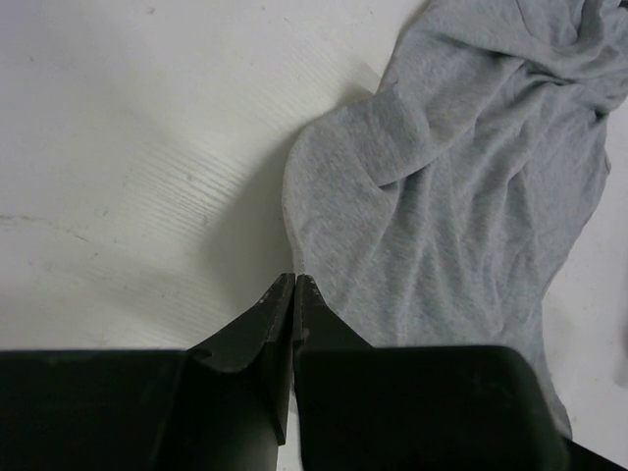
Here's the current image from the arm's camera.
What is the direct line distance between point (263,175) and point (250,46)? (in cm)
7.6
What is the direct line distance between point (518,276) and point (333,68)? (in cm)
27.9
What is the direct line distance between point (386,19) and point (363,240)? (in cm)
16.7
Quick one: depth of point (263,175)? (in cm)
23.5
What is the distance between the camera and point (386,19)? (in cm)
28.1
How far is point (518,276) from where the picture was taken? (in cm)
38.4
